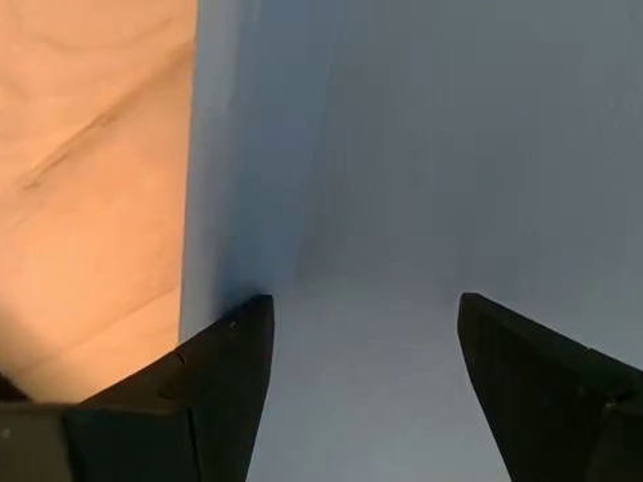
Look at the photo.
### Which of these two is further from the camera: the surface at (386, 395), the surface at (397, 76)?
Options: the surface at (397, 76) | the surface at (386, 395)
the surface at (386, 395)

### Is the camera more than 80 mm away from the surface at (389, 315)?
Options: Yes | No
Yes

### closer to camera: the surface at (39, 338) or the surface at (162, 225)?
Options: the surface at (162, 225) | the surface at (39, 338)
the surface at (162, 225)

